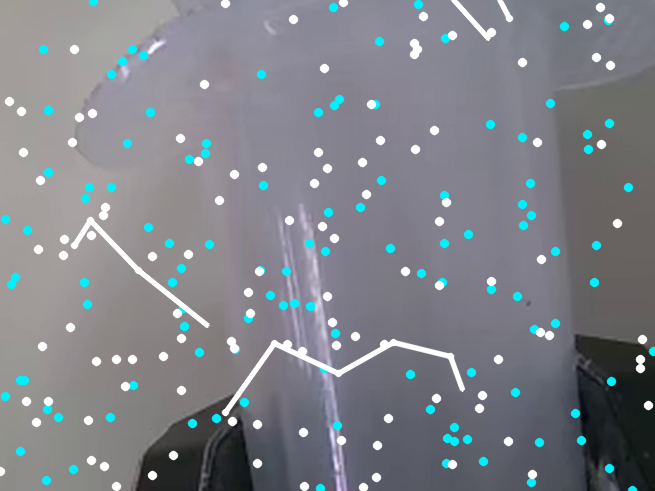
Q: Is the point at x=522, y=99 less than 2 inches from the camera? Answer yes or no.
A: No
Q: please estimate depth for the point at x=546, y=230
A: 3.2 inches
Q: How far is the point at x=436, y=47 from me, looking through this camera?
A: 3.1 inches
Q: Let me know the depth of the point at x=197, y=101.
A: 3.4 inches
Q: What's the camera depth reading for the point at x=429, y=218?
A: 3.0 inches
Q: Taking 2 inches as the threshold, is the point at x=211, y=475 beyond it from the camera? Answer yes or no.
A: Yes
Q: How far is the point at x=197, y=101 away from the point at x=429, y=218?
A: 1.0 inches
